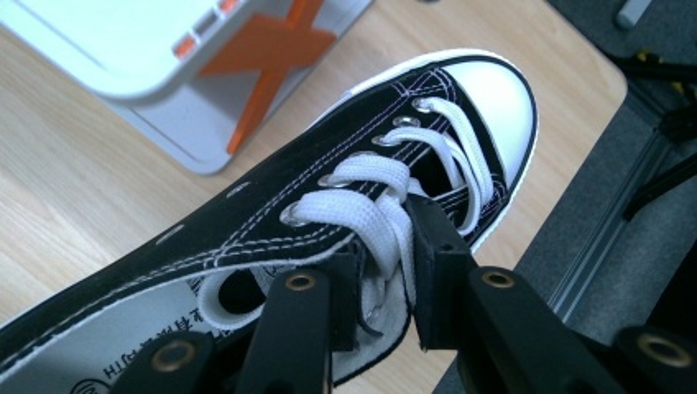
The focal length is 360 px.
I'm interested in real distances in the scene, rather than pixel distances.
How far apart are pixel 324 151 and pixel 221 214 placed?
0.129ft

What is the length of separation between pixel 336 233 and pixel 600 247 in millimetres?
1301

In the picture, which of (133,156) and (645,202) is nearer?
(133,156)

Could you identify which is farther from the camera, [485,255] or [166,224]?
[485,255]

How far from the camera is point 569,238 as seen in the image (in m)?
1.090

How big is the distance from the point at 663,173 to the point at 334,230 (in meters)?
1.361

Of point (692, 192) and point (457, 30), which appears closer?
point (457, 30)

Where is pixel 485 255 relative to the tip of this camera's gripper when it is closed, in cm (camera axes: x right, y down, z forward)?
(12.3, 5.0, 22.9)

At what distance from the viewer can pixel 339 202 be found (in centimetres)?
8.7

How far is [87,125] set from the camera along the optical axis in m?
0.289

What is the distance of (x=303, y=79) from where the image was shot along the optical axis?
32.4cm

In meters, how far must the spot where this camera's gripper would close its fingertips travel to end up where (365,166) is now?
0.019

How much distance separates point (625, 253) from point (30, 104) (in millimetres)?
1427

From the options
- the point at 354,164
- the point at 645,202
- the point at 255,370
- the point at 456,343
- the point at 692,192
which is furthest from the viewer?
the point at 692,192

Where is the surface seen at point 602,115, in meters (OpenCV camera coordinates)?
(0.275, -0.088, 0.383)

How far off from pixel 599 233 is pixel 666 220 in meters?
0.262

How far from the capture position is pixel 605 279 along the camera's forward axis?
1097 millimetres

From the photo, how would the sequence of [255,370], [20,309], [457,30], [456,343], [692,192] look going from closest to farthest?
[255,370]
[456,343]
[20,309]
[457,30]
[692,192]

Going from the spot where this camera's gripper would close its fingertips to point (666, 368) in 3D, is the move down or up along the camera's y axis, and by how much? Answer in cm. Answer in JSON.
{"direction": "down", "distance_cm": 1.8}

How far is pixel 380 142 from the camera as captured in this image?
124 millimetres

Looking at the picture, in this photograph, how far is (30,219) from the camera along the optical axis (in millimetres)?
274

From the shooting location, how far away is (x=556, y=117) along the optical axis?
37.2cm

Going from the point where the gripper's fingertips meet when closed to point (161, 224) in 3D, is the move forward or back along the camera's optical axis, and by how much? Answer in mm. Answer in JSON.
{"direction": "forward", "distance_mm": 179}

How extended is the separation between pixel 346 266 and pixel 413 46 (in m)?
0.322

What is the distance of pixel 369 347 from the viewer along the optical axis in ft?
0.297

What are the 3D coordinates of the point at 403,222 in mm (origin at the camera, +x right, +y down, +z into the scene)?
(14, 7, 91)

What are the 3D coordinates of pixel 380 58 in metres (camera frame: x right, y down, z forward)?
(0.031, -0.133, 0.343)
